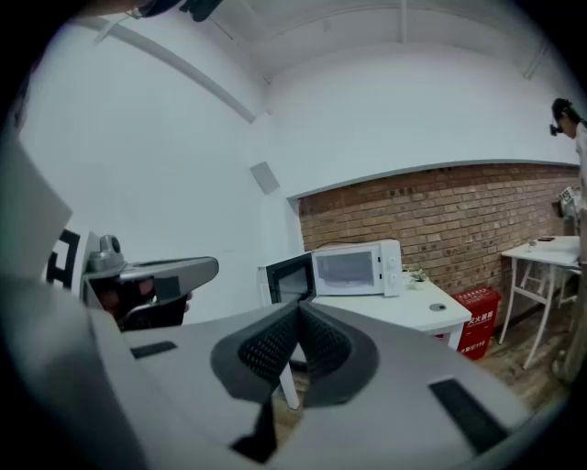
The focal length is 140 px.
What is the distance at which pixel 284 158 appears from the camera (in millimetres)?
1038

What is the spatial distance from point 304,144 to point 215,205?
790 mm

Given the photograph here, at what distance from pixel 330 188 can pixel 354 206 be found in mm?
219

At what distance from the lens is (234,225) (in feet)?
2.495

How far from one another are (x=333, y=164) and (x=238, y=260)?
865 mm

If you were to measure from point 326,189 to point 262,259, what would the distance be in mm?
666

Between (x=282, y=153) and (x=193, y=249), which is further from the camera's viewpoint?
(x=282, y=153)

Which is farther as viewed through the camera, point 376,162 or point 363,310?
point 376,162

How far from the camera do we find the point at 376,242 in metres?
0.583

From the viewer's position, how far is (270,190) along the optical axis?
3.362 ft

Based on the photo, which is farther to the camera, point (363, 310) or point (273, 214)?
point (273, 214)

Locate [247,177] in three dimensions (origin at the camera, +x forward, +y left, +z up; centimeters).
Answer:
(90.3, 35.8, 40.5)

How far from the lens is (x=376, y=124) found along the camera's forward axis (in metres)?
0.738

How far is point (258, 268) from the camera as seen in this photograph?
1.342ft

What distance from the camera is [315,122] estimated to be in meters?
0.925

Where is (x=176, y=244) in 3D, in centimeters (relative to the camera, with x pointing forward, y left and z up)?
(47.2, 50.9, -4.0)

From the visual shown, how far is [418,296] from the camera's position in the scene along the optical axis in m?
0.466

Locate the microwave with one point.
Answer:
(353, 269)
